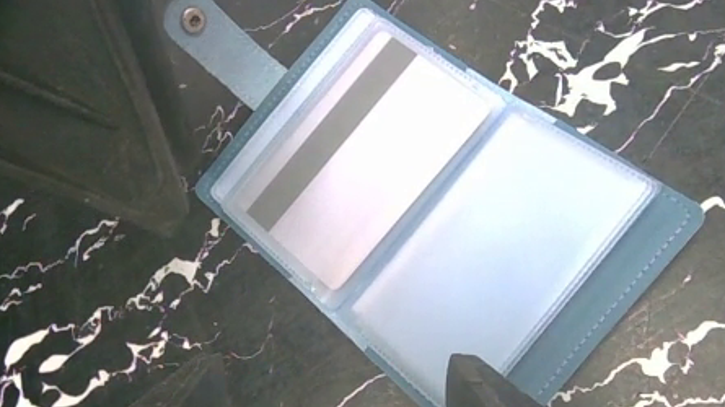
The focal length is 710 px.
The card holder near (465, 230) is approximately 101 millimeters in width.
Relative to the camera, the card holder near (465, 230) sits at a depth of 239 millimeters.
